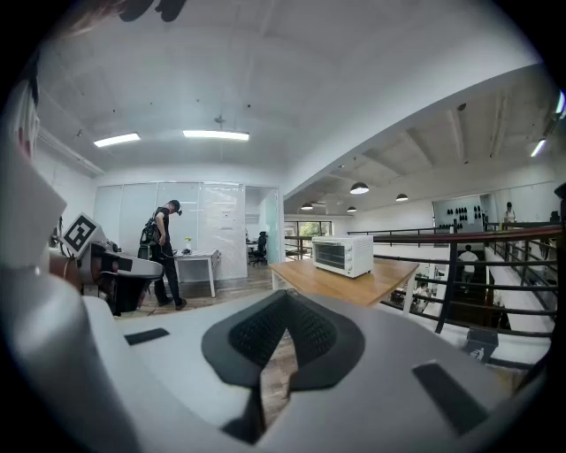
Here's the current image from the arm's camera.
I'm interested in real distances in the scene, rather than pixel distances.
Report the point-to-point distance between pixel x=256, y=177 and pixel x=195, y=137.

194 cm

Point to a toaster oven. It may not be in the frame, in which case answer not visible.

x=341, y=255

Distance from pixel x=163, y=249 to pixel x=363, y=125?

321 cm

